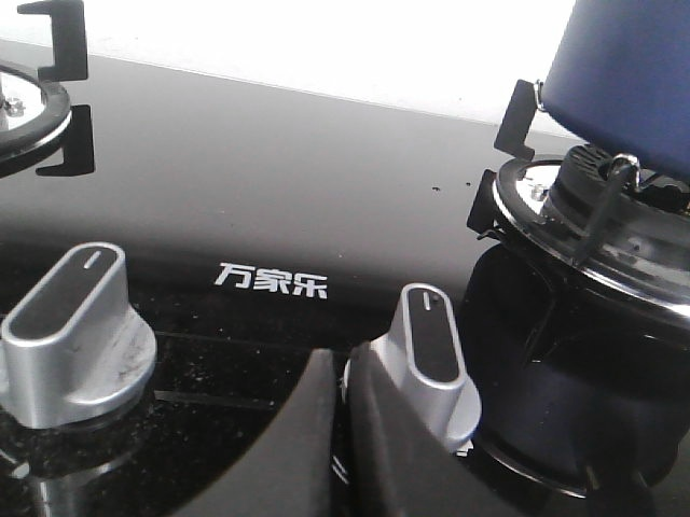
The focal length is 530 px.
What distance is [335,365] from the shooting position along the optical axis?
10.2cm

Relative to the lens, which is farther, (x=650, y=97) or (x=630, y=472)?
(x=650, y=97)

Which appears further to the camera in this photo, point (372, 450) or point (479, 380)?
point (479, 380)

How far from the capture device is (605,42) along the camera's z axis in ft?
0.82

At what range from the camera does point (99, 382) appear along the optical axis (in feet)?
0.46

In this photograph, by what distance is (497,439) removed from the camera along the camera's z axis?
7.01 inches

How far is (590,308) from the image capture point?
0.832 ft

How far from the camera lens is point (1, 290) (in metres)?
0.20

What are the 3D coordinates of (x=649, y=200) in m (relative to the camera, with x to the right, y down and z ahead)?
(0.157, -0.019, 0.277)

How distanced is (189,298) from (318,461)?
5.89 inches

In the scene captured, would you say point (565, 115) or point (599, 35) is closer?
point (599, 35)

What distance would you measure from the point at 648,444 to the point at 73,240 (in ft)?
0.78

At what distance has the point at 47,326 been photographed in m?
0.13

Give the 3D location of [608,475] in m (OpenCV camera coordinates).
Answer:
(0.085, 0.078, 0.175)

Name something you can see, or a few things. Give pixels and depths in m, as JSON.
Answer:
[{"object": "silver knob", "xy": [432, 361], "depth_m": 0.139}]

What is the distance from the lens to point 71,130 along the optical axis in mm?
321

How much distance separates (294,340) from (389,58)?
16.12 inches

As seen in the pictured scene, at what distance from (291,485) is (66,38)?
35.8 centimetres
